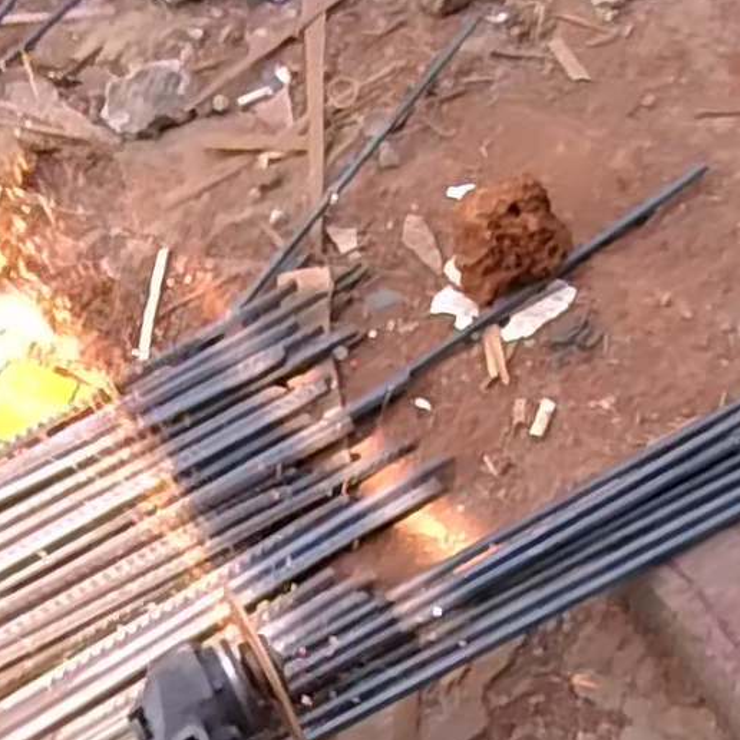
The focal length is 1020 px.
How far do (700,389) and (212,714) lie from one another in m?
0.393

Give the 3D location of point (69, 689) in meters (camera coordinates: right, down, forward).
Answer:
(-0.167, 0.178, 0.578)

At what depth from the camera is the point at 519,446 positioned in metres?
0.668

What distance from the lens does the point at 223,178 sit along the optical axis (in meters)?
0.771

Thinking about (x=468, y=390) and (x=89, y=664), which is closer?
(x=89, y=664)

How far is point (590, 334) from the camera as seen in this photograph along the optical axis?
0.703 meters

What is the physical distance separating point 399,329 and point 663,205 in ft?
0.725

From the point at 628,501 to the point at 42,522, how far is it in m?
0.342

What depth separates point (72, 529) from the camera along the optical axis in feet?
2.003

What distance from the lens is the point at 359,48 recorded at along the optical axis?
833mm

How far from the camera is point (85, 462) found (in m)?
0.623

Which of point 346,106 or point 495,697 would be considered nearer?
point 495,697

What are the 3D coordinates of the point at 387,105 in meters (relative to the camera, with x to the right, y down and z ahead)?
(0.014, -0.210, 0.802)

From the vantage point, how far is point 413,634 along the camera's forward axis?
21.08 inches

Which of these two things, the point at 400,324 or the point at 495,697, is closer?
the point at 495,697

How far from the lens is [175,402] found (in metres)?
0.643

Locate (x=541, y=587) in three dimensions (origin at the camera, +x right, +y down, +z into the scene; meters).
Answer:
(0.092, 0.117, 0.556)

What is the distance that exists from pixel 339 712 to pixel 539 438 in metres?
0.237

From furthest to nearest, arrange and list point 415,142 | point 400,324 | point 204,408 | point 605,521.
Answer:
1. point 415,142
2. point 400,324
3. point 204,408
4. point 605,521

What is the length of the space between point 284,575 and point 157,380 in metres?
0.149

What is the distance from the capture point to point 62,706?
57.4cm

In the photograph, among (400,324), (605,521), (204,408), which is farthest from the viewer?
(400,324)

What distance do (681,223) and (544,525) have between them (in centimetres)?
29.0
